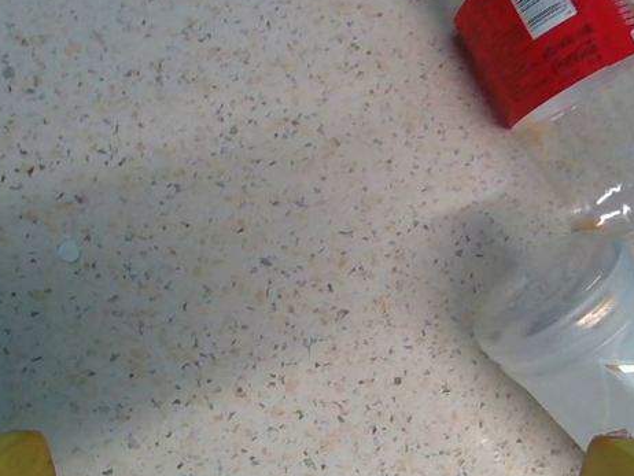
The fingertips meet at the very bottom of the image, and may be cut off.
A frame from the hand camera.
[request] Please find the distance between the red-labelled bottle at column 555, row 29 and the gripper's fingertips. (Unit: centimetres) A rough figure will do.
[reply] 23 cm
